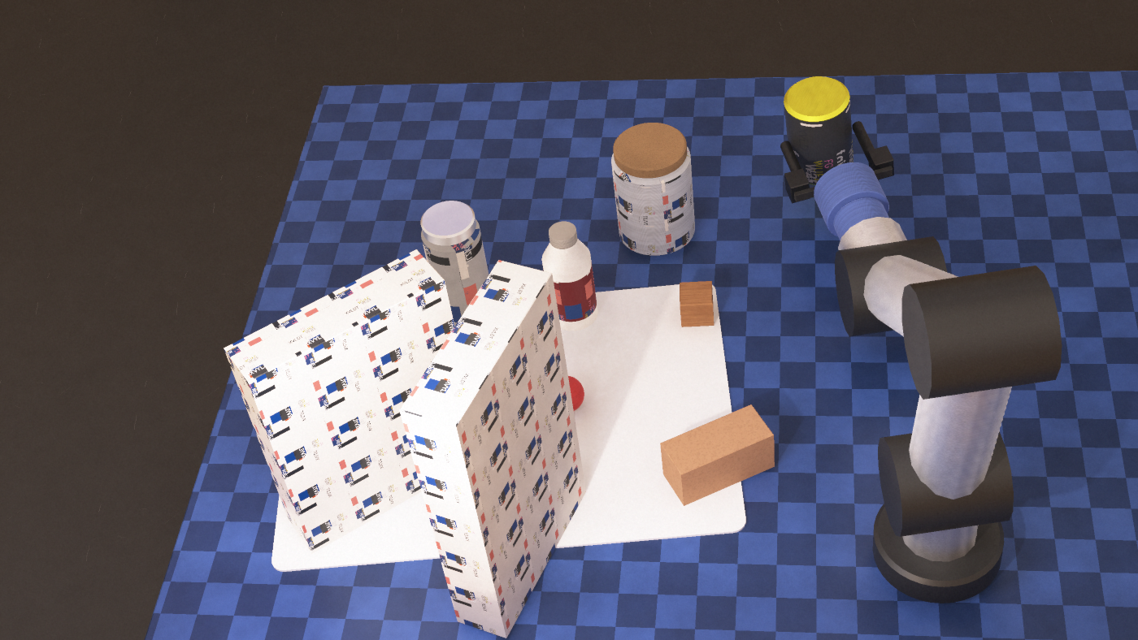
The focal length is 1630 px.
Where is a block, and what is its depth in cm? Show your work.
Position in the image: (696, 304)
Endpoints: (695, 282), (697, 326)
Size in pixels = sqrt((697 - 695)**2 + (326 - 282)**2) = 44 px
Real size ~ 4.8 cm
Depth = focal length * real size / size in pixels = 1630 * 4.8 / 44 = 177.8 cm
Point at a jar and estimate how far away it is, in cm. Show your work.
Position in the image: (653, 188)
Endpoints: (648, 122), (657, 255)
Size in pixels = sqrt((657 - 648)**2 + (255 - 122)**2) = 133 px
Real size ~ 15.4 cm
Depth = focal length * real size / size in pixels = 1630 * 15.4 / 133 = 188.7 cm
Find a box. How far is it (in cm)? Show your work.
Position in the image: (718, 455)
Endpoints: (665, 477), (771, 432)
Size in pixels = sqrt((771 - 665)**2 + (477 - 432)**2) = 115 px
Real size ~ 11.5 cm
Depth = focal length * real size / size in pixels = 1630 * 11.5 / 115 = 163.0 cm
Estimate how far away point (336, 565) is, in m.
1.631
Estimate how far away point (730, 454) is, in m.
1.613
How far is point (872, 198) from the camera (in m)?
1.765
